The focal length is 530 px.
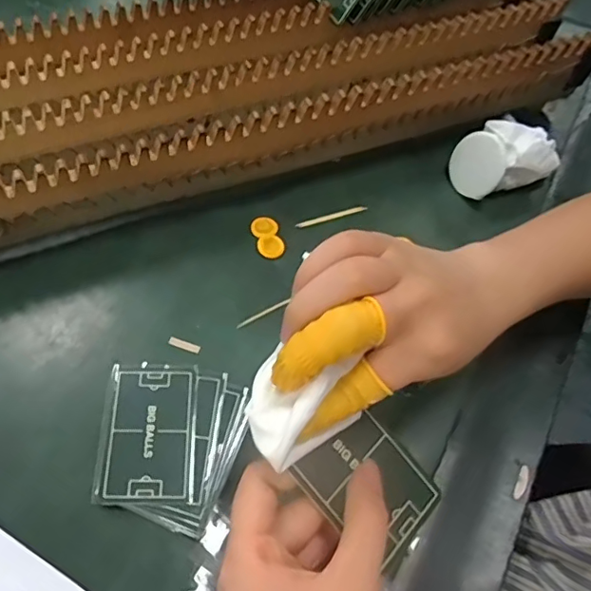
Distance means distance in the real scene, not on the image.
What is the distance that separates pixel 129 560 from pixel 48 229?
23.0 cm

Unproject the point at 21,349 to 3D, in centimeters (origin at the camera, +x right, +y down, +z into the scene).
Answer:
(-18.7, 3.7, 34.3)

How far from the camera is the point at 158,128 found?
0.415 m

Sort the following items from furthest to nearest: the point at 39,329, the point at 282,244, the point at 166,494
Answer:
1. the point at 282,244
2. the point at 39,329
3. the point at 166,494

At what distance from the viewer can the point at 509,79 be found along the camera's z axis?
1.536 feet

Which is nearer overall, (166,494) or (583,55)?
(166,494)

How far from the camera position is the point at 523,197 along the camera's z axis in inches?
18.82

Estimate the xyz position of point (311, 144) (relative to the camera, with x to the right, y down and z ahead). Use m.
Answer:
(0.011, -0.119, 0.422)

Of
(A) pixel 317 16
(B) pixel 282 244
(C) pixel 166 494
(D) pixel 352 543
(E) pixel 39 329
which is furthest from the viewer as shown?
(A) pixel 317 16

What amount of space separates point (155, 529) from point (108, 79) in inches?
13.39

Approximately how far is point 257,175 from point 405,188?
0.134m

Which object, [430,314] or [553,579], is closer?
[430,314]

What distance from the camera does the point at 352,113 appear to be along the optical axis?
1.371ft

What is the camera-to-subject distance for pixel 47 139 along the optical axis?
0.373m

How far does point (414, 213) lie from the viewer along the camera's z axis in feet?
1.520

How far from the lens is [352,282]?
0.217 meters

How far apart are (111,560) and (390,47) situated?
1.421 ft

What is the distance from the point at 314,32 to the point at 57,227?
0.917 ft

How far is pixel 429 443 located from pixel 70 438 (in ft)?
0.834

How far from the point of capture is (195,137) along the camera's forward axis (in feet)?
1.211

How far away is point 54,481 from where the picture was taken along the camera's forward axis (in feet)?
0.992

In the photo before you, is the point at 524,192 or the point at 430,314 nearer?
the point at 430,314

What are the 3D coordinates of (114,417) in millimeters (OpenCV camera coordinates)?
(-115, 77, 324)
